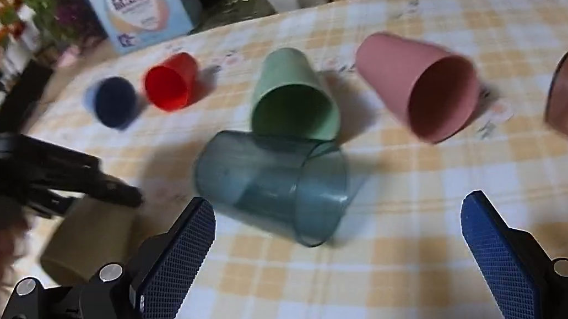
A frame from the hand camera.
the pink cup seen at (433, 81) measured width:
6.2 centimeters
the green cup seen at (292, 103) camera distance:
30.3 centimeters
the beige cup seen at (93, 232) depth estimate:
21.0 centimeters
